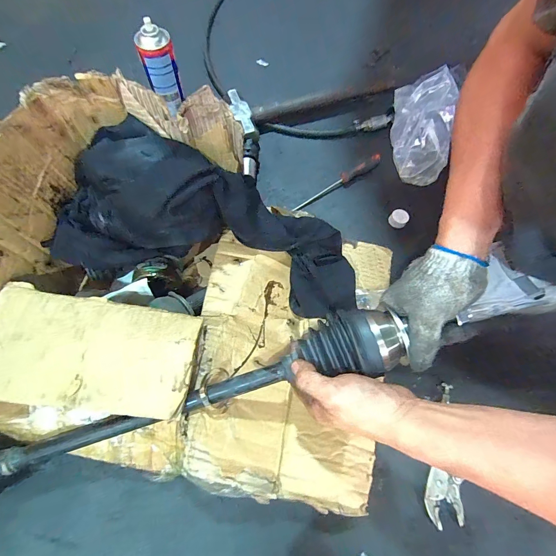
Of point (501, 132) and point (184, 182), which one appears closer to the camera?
point (501, 132)

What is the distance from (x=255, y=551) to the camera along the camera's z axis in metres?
0.404

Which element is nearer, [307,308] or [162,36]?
[307,308]

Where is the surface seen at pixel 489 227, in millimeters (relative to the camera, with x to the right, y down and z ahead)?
(217, -52, 331)

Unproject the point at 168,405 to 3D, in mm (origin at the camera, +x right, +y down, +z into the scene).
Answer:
(-123, 142, 346)

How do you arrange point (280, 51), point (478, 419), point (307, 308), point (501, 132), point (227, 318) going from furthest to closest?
point (280, 51), point (307, 308), point (227, 318), point (501, 132), point (478, 419)

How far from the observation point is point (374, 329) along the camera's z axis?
0.348 meters

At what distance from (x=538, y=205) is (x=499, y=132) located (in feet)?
0.261

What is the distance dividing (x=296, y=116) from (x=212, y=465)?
0.672 metres

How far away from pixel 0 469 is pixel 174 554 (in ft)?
0.767

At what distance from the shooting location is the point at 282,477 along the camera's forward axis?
0.382 metres

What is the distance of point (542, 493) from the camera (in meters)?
0.229

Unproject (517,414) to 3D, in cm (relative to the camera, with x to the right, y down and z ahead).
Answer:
(20.1, 11.5, 27.2)

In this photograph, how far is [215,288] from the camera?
47.2 cm

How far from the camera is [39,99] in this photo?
388 mm

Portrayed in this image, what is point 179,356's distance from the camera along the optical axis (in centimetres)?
37.4

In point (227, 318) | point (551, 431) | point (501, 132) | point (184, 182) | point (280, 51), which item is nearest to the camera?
point (551, 431)

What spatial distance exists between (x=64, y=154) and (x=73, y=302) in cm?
22.6

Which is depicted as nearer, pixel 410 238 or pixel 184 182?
pixel 184 182

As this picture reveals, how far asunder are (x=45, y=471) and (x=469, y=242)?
2.013ft

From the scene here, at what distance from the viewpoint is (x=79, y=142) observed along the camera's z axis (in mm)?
458

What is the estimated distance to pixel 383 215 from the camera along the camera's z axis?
0.674 metres

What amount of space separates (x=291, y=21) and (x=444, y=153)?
974 millimetres
